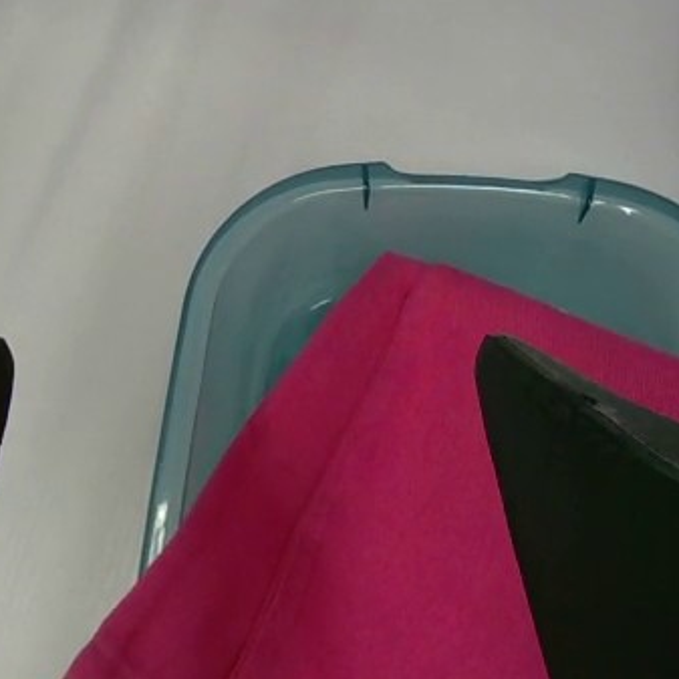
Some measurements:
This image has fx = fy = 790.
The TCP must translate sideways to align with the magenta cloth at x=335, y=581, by 34 mm right.
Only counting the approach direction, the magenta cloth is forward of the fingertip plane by 23 mm.
